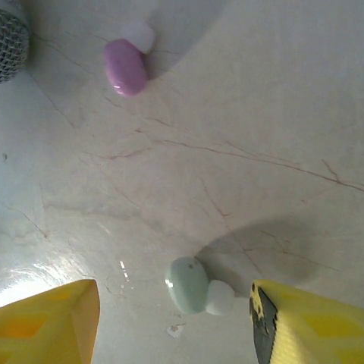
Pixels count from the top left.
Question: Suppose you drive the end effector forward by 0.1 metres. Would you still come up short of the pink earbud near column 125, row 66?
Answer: no

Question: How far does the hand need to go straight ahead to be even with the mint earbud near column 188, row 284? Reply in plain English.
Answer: In the pointing direction, the distance still to close between the jaws and the mint earbud near column 188, row 284 is 0.016 metres.

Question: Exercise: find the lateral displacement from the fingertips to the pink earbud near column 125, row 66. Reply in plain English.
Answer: The lateral move that lines the hand up with the pink earbud near column 125, row 66 is 0.018 metres to the left.

